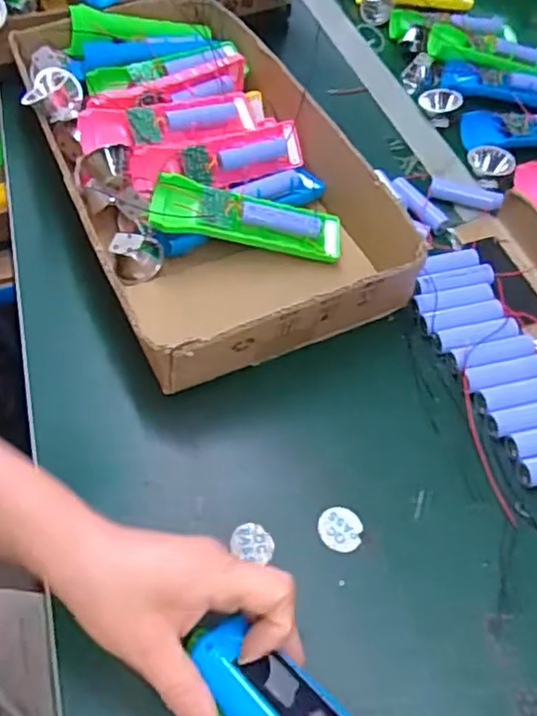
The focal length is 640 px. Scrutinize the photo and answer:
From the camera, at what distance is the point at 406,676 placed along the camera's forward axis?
1.243ft

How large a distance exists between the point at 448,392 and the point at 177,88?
13.92 inches

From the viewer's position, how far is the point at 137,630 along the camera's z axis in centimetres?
30.6

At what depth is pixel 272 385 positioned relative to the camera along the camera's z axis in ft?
1.567

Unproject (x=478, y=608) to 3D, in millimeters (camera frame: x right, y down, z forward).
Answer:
(123, 144, 400)

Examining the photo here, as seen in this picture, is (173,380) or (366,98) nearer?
(173,380)

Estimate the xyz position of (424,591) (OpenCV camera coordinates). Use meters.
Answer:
(0.092, 0.137, 0.404)

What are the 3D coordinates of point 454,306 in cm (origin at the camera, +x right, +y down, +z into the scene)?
(14.7, -4.3, 51.2)

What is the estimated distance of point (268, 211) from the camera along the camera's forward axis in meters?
0.499

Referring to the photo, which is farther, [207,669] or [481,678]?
[481,678]

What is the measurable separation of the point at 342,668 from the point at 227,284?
283mm

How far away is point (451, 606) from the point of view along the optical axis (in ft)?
1.313

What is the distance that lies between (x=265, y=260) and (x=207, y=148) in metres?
0.115

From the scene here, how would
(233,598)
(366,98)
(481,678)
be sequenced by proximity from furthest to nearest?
(366,98) > (481,678) > (233,598)

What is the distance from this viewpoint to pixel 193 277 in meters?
0.521

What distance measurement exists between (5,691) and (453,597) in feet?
0.972

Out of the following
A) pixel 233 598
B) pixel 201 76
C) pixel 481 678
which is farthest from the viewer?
pixel 201 76

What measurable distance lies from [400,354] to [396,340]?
13 millimetres

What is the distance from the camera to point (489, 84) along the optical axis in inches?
27.27

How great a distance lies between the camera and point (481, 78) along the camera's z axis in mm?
695

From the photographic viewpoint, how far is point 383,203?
50.2 cm

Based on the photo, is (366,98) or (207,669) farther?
(366,98)

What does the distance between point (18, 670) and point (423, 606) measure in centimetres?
27.3
